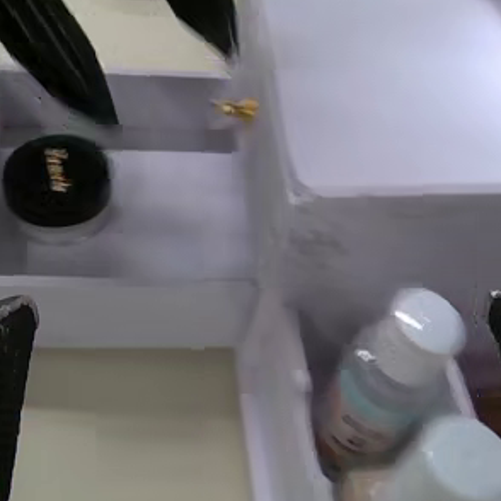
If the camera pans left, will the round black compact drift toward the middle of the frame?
yes
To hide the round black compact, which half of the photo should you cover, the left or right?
left
